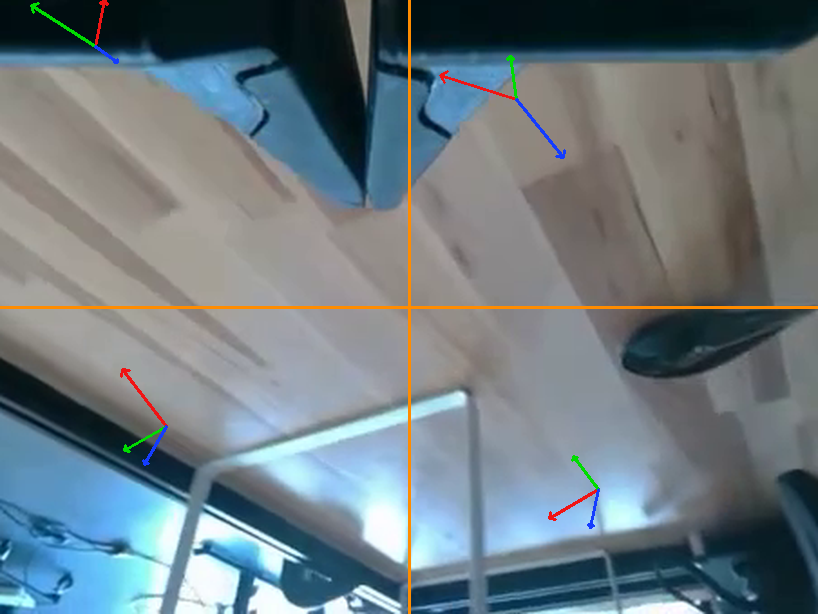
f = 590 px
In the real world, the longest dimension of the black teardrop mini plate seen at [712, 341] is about 10 centimeters.
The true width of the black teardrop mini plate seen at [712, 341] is 3 centimeters.
